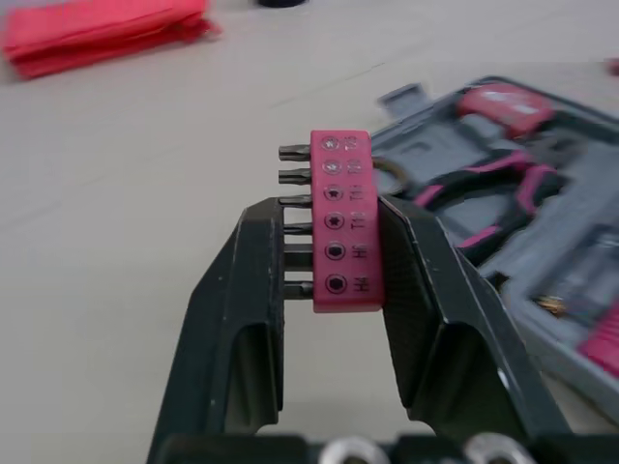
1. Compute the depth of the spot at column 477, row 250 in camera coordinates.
Around 0.197 metres.
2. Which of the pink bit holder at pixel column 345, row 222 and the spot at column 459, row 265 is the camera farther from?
The pink bit holder at pixel column 345, row 222.
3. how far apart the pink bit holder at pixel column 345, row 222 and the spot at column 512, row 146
Around 0.214 metres.
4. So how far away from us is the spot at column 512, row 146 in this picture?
Around 0.250 metres.
